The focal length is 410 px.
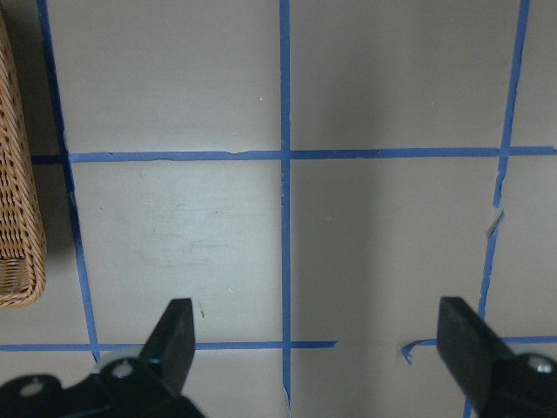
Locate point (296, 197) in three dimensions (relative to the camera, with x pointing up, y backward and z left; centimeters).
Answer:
(1.1, -44.3, -1.2)

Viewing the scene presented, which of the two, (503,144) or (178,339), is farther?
(503,144)

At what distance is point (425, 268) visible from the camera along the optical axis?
1.529 feet

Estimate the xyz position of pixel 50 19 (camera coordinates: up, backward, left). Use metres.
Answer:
(0.182, -0.392, 0.227)

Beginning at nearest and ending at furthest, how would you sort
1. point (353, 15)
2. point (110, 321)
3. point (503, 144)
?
point (353, 15) < point (503, 144) < point (110, 321)

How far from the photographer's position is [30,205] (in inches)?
16.03

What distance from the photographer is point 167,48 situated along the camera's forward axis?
40.0 cm

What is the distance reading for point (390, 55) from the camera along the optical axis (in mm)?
403

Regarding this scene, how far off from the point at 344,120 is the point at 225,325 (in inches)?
10.74

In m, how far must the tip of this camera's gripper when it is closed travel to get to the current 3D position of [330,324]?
0.344

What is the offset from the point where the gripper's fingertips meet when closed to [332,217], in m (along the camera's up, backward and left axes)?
(0.028, -0.290, -0.041)

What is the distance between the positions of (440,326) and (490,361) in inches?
1.39

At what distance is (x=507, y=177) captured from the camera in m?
0.437

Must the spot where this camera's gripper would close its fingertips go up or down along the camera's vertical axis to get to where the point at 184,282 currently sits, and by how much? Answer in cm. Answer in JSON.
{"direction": "down", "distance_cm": 4.8}

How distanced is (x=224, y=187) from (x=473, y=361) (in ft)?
1.151

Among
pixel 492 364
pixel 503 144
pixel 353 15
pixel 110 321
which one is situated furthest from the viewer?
pixel 110 321

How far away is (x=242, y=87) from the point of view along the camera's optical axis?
0.411m

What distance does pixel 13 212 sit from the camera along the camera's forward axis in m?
0.418

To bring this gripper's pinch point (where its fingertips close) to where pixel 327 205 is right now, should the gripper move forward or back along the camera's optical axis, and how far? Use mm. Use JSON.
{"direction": "forward", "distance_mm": 286}

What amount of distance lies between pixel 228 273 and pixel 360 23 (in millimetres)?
298

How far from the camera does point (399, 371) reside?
1.653ft

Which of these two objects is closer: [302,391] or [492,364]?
[492,364]

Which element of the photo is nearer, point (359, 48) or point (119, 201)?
point (359, 48)

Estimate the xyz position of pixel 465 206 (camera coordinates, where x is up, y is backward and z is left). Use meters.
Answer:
(0.001, -0.446, -0.197)

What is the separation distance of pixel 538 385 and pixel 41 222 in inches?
17.90

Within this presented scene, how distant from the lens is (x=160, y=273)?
1.530ft

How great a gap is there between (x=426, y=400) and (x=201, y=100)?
0.453 m
